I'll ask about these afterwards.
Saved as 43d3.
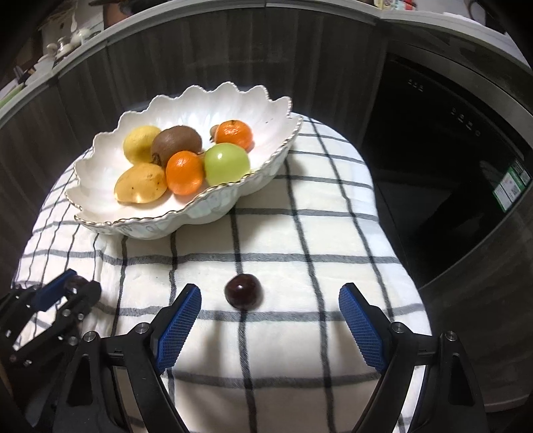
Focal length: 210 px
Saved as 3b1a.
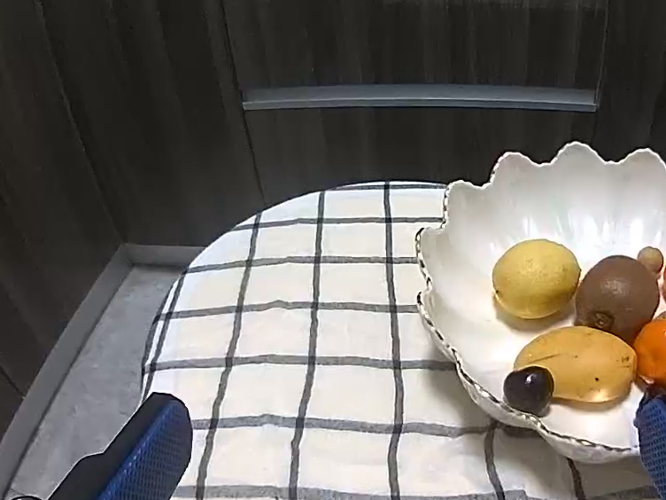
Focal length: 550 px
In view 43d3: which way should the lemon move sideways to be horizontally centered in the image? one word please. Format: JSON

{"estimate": "right"}

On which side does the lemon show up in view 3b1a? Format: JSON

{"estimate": "right"}

